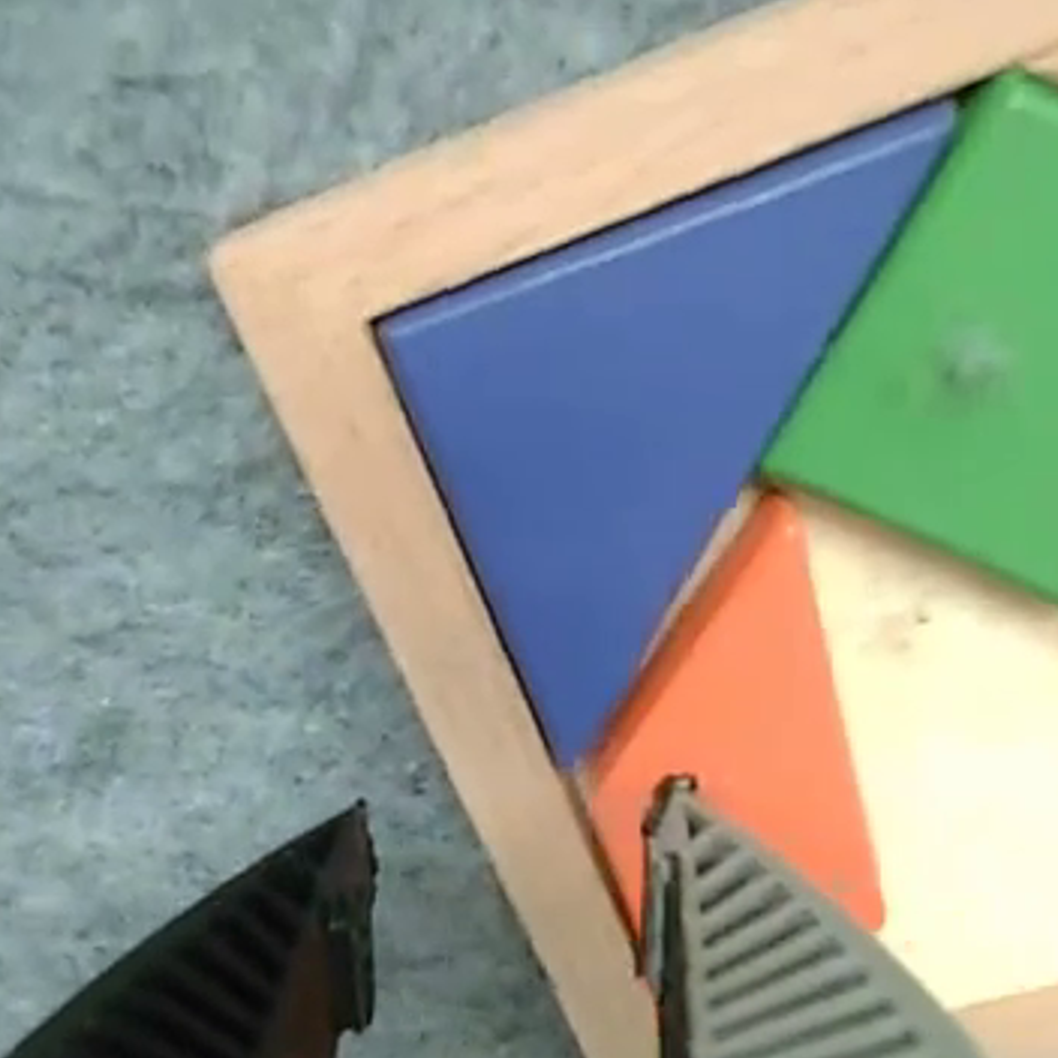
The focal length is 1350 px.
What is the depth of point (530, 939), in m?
0.143
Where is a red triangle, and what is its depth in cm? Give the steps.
Location: (731, 710)
Opposite edges: (592, 761), (835, 707)
Span in the image = √((835 - 592)² + (761 - 707)²) = 249 px
True span ≈ 2.3 cm
Depth = focal length × true span / span in the image = 1350 × 2.3 / 249 = 12.5 cm
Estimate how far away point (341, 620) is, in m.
0.135
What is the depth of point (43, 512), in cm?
13.0
